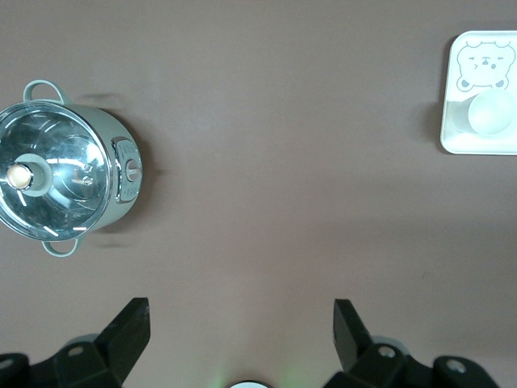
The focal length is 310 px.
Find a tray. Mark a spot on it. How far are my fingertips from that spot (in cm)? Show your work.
Where the fingertips would meet: at (241, 315), depth ~ 16.4 cm
Tray: at (453, 138), depth ~ 59.7 cm
Forward = object depth - fingertip depth = 59.7 - 16.4 = 43.3 cm
Right of the fingertips ~ 38.0 cm
Down from the fingertips ~ -17.5 cm
Total distance = sqrt(forward**2 + right**2 + down**2) = sqrt(43.3**2 + 38.0**2 + (-17.5)**2) = 60.2 cm
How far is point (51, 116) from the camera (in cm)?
54.6
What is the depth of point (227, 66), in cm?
61.2
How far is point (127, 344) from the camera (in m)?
0.128
